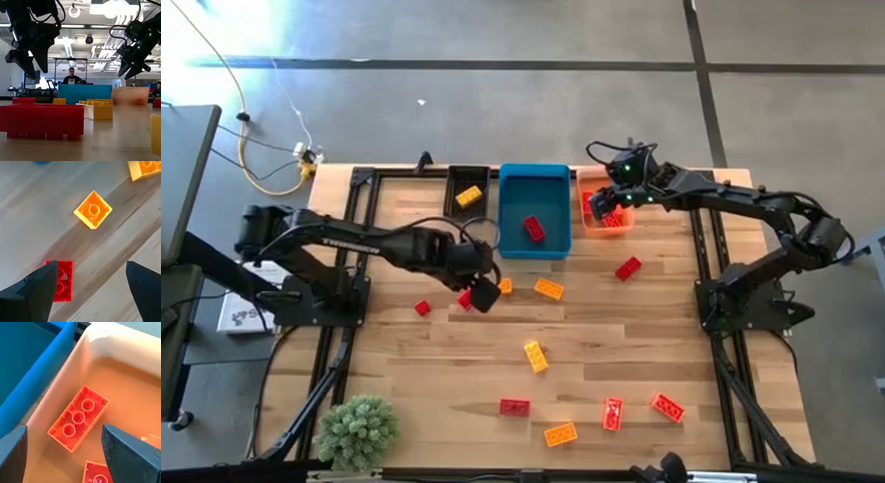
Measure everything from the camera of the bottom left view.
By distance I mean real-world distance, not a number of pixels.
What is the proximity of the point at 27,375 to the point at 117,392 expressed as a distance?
10.7 cm

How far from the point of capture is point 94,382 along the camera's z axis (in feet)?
0.767

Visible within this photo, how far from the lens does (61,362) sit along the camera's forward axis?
0.230 m

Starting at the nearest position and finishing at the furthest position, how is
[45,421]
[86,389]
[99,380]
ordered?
[45,421]
[86,389]
[99,380]

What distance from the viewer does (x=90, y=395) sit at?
0.696ft

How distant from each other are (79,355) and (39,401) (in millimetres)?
80

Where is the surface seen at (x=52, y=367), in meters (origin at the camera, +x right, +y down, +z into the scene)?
(-0.031, -0.039, 0.211)

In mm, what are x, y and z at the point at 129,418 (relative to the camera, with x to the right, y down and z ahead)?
(51, 17, 222)

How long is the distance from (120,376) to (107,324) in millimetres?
65

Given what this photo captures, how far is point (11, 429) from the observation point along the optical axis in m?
0.217

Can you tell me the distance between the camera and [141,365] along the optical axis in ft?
0.728

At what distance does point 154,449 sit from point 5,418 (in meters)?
0.143

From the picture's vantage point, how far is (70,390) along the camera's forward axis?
0.214 m

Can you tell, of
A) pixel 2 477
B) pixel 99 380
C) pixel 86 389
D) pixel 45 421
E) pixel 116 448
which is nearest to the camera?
pixel 2 477

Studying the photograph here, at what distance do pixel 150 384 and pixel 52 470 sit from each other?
14.5cm

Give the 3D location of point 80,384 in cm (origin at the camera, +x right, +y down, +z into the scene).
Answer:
(-0.1, -2.1, 22.9)

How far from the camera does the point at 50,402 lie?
181 millimetres

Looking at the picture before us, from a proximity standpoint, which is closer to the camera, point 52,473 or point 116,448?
point 116,448

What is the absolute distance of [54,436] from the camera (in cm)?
19.9

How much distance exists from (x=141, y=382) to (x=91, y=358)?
6.3 cm

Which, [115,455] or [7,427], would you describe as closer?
[115,455]

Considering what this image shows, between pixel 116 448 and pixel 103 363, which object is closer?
pixel 116 448

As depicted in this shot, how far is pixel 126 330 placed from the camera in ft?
0.639
